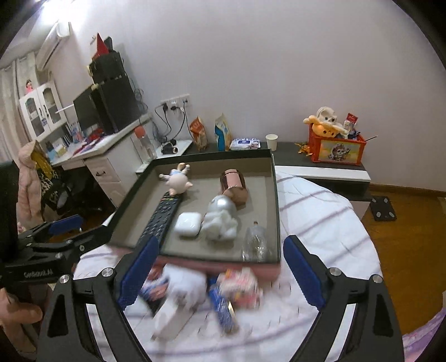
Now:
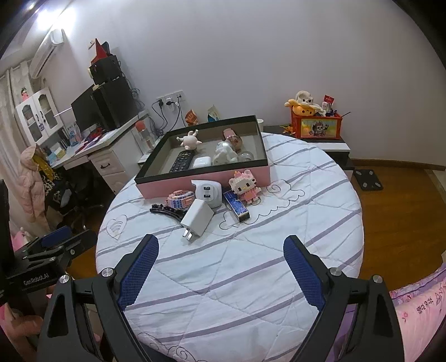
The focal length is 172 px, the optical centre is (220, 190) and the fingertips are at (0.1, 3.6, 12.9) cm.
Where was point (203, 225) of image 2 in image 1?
[176, 330]
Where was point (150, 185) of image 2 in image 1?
[119, 249]
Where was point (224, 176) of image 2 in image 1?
[213, 267]
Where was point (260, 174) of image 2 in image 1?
[265, 274]
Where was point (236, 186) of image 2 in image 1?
[226, 291]
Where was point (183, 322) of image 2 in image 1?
out of view
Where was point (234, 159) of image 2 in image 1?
[231, 231]
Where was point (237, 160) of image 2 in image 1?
[235, 233]
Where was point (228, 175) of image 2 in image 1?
[218, 268]
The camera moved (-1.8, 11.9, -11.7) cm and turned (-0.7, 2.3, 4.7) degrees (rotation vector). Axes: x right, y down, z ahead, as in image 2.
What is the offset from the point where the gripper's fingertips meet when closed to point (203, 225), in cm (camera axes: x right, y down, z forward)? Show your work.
Match in image 1: (176, 330)
Lens distortion: too large to triangulate
Estimated depth ≈ 27.3 cm
Right of the camera = (x − centre x) × depth ÷ focal length = (203 − 220) × 27.3 ÷ 172 = -2.7 cm
Down from the camera = (y − centre y) × depth ÷ focal length = (225 − 190) × 27.3 ÷ 172 = 5.6 cm
Offset = (right, down, depth) − fingertips = (-2.7, 5.6, 27.3) − (0.1, 3.6, 12.9) = (-2.8, 2.0, 14.4) cm
Between the fingers? no
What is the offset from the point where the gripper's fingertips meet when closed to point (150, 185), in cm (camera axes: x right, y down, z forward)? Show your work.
Match in image 1: (119, 249)
Lens distortion: too large to triangulate
Estimated depth ≈ 34.6 cm
Right of the camera ≈ -14.8 cm
Down from the camera ≈ -1.1 cm
Offset = (right, down, depth) − fingertips = (-14.8, -1.1, 34.6) − (0.1, 3.6, 12.9) = (-14.9, -4.7, 21.7) cm
Between the fingers? no
